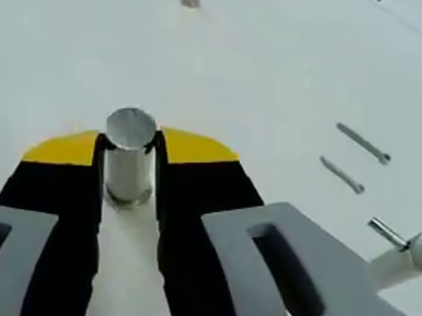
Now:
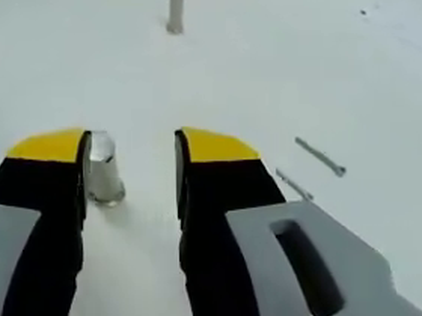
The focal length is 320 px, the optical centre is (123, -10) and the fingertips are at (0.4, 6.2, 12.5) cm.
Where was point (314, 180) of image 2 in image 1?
[360, 169]
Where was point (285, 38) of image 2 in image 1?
[307, 19]
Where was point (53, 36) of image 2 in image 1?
[51, 3]
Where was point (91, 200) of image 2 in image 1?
[108, 202]
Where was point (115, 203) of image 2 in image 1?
[139, 204]
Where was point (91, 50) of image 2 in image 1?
[95, 21]
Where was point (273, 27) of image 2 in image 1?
[293, 8]
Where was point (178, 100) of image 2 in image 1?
[203, 81]
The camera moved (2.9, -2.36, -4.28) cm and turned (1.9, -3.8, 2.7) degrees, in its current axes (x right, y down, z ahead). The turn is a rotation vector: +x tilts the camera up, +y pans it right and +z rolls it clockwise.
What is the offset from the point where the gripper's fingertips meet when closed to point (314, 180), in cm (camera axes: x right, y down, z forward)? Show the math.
Match in image 1: (360, 169)
Lens distortion: too large to triangulate
Depth ~ 16.8 cm
Right of the camera ~ 13.7 cm
Down from the camera ~ 13.7 cm
From the fingertips = (right, down, depth) - fingertips = (13.7, 13.7, 16.8) - (0.4, 6.2, 12.5) = (13.3, 7.5, 4.3) cm
Would closing now pinch that exact spot? no
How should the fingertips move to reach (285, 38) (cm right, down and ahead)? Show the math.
Match in image 1: (307, 19)
Lens distortion: too large to triangulate
Depth ~ 31.4 cm
Right of the camera ~ 17.6 cm
Down from the camera ~ 5.3 cm
From the fingertips = (right, down, depth) - fingertips = (17.6, 5.3, 31.4) - (0.4, 6.2, 12.5) = (17.2, -0.9, 18.9) cm
Would closing now pinch that exact spot? no
